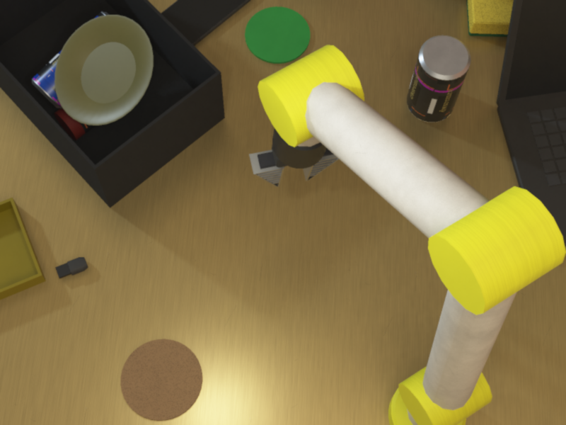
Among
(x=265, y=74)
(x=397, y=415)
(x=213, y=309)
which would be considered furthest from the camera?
(x=265, y=74)

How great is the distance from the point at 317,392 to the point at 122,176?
0.364 meters

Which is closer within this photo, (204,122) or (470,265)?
(470,265)

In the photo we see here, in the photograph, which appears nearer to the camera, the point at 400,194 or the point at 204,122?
the point at 400,194

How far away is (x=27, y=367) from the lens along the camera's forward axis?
1.154 m

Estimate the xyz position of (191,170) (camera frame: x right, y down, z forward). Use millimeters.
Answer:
(-123, -56, 1259)

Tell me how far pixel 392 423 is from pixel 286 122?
443mm

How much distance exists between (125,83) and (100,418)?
41.4 centimetres

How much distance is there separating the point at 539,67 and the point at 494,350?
380 millimetres

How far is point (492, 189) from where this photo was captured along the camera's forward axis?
1256 mm

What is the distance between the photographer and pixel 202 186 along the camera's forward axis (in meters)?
1.250

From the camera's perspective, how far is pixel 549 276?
1.210 m

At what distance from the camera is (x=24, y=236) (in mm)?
1194

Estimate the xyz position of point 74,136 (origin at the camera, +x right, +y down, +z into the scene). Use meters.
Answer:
(-0.275, -0.100, 1.242)

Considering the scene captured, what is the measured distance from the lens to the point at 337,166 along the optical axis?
1.264 metres

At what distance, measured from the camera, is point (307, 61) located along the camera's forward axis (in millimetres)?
852

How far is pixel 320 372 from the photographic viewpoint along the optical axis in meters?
1.157
